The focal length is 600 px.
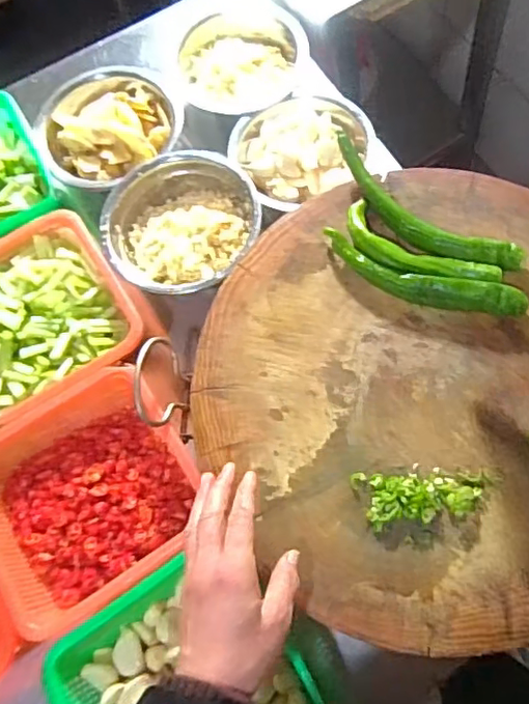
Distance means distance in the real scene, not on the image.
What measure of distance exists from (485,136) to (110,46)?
911 millimetres

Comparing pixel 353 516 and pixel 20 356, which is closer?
pixel 353 516

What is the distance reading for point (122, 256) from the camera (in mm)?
619

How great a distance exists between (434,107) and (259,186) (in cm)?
99.6

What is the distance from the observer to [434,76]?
1374 mm

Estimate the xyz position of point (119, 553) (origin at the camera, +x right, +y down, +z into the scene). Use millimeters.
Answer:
(-115, 169, 554)

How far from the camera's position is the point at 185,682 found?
389 mm

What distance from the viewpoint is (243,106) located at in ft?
2.21

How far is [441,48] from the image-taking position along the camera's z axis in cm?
132.5

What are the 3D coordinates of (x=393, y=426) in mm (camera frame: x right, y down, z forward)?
(112, 61, 495)

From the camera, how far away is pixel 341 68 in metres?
0.93

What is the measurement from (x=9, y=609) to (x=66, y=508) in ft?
0.28

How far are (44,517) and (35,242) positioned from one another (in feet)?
0.86

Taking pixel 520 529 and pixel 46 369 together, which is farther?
pixel 46 369

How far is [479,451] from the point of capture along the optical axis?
0.48m

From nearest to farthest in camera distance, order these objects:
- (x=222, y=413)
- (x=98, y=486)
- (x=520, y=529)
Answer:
(x=520, y=529), (x=222, y=413), (x=98, y=486)

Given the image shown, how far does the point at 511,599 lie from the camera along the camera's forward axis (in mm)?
436

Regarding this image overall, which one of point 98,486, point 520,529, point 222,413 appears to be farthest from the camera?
point 98,486

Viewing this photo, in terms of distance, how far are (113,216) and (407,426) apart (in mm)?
357

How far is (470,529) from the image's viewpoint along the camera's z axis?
1.508 ft

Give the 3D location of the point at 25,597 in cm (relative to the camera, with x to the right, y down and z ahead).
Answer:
(-18.4, 19.5, 53.9)

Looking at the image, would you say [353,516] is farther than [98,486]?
No

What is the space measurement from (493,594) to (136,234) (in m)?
0.47
